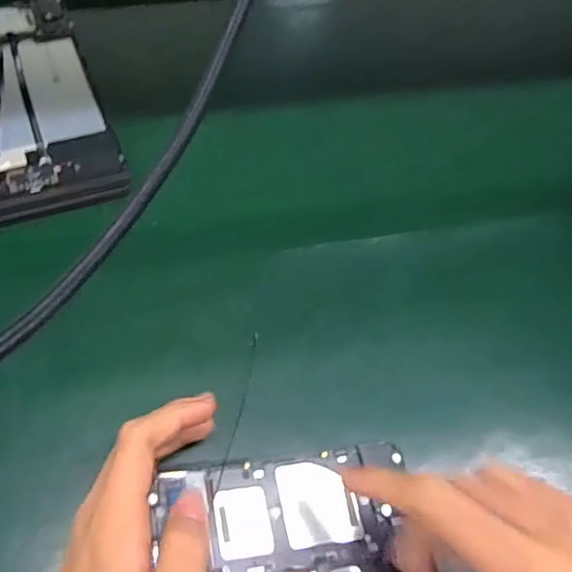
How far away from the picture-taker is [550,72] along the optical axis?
60.93 inches

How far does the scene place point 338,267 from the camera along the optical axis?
1.506ft

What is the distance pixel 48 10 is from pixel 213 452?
0.44 meters

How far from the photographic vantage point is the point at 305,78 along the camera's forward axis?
1.61 m

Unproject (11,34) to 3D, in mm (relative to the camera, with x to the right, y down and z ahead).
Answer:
(-262, -239, 474)

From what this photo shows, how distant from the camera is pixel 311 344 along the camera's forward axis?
0.44m

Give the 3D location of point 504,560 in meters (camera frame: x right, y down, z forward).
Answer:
(0.075, 0.100, 0.240)

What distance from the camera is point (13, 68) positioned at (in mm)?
457

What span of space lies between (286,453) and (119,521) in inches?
6.48

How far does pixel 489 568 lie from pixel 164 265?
0.28 metres

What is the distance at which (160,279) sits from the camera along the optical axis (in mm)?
422

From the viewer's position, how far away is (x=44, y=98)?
450 millimetres

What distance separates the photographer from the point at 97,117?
0.45 m

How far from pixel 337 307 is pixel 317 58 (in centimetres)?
130.3

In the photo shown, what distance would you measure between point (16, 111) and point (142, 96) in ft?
0.39

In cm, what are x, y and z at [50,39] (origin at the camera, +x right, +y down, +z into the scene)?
(-22.5, -23.5, 48.4)

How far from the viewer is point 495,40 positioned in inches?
60.84
